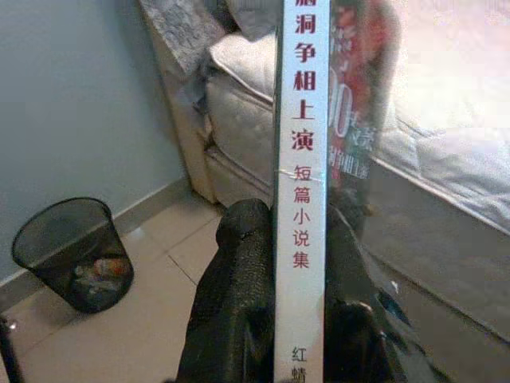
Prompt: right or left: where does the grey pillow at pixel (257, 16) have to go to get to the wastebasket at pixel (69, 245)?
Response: Left.

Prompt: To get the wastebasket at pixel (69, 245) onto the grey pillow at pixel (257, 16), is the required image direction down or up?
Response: Up.

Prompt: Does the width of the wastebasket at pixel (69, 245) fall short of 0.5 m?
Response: Yes.

